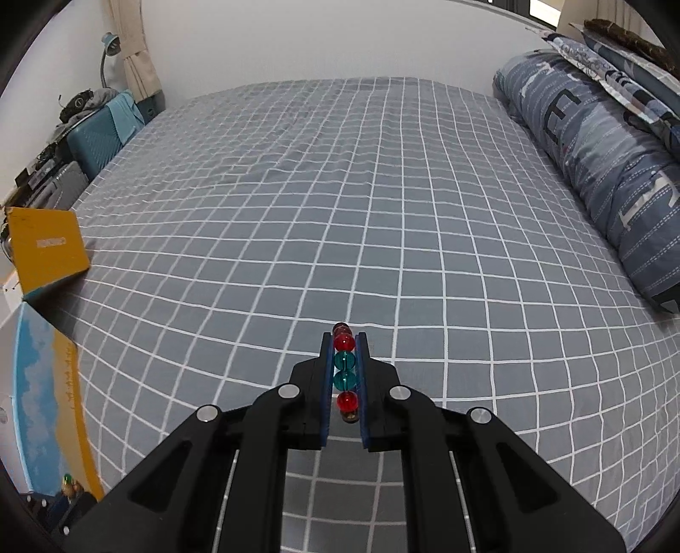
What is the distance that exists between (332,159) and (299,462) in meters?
0.484

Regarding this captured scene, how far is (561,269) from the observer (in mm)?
284

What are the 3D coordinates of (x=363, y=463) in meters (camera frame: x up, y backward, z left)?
(-0.145, -0.166, -0.013)

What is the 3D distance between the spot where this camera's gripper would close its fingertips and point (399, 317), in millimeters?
134

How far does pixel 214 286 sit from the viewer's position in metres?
0.284

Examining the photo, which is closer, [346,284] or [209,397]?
[209,397]

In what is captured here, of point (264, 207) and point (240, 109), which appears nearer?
point (264, 207)

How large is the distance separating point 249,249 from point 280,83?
31.82 inches

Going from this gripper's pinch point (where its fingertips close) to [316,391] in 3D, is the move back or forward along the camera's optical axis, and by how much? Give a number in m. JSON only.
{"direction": "back", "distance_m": 0.050}

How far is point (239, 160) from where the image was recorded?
1.618ft

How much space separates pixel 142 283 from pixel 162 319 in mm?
86

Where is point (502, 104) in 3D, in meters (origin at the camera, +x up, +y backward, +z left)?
(0.614, -0.654, -0.554)

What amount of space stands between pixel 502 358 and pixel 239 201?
428 mm

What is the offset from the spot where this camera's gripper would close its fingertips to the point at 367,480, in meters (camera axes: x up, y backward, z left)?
(-0.121, -0.028, -0.015)

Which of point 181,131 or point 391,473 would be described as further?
point 181,131

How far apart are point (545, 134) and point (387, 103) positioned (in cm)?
45.4

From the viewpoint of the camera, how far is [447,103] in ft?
2.044

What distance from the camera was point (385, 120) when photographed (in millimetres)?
580

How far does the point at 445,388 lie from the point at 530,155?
66.0 cm

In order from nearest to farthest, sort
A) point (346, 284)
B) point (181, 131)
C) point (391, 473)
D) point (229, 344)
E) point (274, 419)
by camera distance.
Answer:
point (274, 419) < point (391, 473) < point (229, 344) < point (346, 284) < point (181, 131)

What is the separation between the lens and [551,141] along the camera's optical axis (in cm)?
43.7

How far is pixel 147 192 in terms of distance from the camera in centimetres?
45.3

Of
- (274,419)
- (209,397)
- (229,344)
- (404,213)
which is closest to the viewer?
(274,419)

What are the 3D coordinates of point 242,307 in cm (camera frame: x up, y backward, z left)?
(-3.3, -26.3, 11.2)

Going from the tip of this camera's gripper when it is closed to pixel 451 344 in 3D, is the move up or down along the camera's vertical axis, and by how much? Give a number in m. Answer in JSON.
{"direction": "down", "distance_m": 0.028}

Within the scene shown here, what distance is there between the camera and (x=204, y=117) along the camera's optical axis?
2.201 feet

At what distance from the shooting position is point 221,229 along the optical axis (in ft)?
1.153
